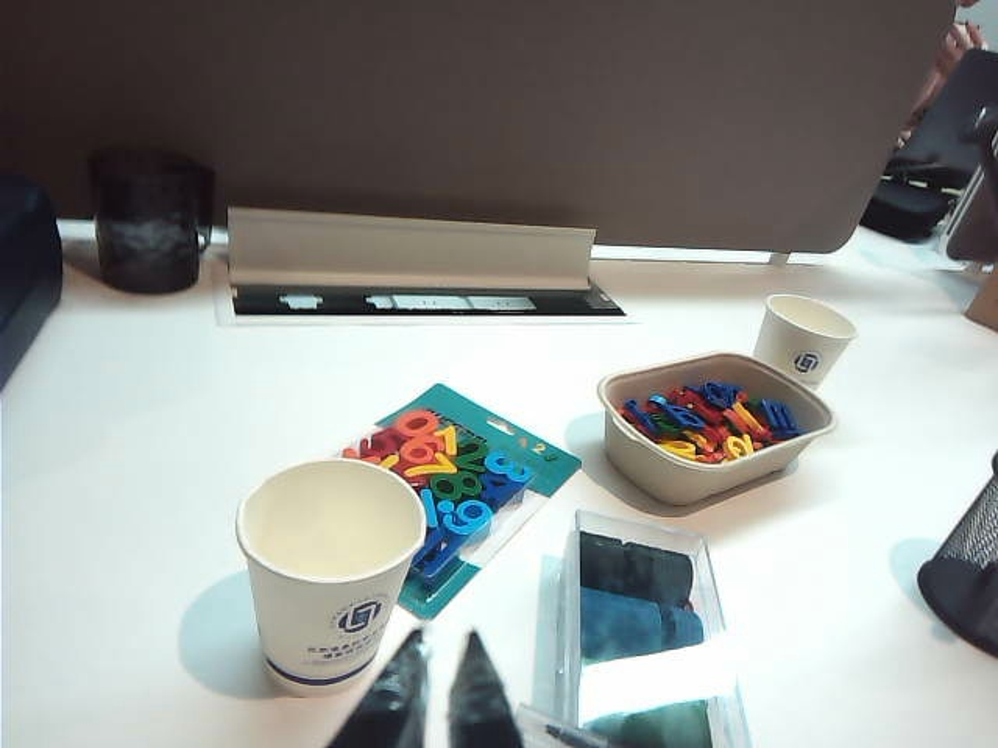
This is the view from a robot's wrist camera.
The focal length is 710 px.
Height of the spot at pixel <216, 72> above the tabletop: 16 cm
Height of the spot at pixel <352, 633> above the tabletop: 5 cm
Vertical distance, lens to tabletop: 30 cm
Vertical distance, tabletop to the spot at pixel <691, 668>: 4 cm
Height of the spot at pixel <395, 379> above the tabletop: 0 cm
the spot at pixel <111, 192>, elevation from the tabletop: 8 cm
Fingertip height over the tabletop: 22 cm
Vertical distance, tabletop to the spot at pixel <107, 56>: 16 cm
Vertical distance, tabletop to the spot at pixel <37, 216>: 8 cm
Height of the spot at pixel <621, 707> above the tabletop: 4 cm
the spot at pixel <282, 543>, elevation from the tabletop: 5 cm
